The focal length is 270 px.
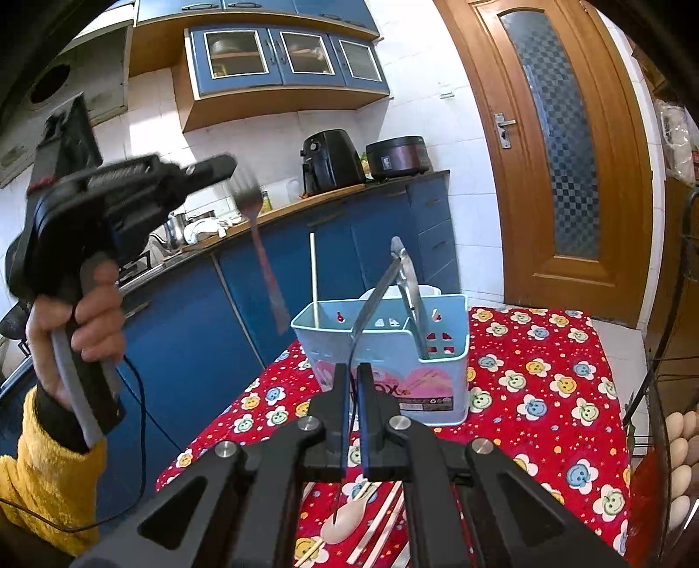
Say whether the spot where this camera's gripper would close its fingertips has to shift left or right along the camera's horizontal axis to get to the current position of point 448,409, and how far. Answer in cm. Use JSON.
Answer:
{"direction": "right", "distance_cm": 10.9}

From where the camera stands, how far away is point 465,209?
133.6cm

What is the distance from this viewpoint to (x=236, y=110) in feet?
2.868

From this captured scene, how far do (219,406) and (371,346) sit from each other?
64.6 cm

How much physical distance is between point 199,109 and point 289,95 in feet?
1.397

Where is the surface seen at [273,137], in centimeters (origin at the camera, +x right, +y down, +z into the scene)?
(-39.1, -84.6, 113.9)

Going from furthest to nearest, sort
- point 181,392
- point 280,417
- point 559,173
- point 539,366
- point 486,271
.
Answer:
1. point 486,271
2. point 559,173
3. point 181,392
4. point 280,417
5. point 539,366

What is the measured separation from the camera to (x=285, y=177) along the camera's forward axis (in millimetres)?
1230

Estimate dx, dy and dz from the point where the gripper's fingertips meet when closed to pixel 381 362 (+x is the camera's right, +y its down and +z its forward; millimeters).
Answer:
(30, 23, 132)

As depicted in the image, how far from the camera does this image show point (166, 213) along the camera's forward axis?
0.563 ft

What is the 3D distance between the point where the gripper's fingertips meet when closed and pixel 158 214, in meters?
0.190

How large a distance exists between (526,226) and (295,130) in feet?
4.283

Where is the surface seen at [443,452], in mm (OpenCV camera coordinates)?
(28, 45, 69)

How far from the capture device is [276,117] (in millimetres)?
1118

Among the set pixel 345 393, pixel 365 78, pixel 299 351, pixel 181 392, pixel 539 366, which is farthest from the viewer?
pixel 365 78

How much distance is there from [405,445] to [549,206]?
4.553ft

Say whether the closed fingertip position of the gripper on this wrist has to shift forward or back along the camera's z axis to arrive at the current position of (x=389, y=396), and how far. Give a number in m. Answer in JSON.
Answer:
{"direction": "back", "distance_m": 0.031}

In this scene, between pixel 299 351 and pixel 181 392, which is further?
pixel 181 392

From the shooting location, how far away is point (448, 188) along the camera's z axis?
4.401 ft

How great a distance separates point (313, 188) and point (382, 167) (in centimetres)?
38.1

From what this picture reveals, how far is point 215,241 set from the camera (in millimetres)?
585

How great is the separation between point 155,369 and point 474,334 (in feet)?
2.409

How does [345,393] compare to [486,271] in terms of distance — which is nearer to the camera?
[345,393]

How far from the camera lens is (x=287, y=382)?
0.438 metres

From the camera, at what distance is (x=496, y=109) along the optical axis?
0.882 m

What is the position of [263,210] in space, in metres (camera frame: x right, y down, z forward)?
(-0.385, -0.413, 1.093)

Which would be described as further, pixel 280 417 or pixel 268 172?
pixel 268 172
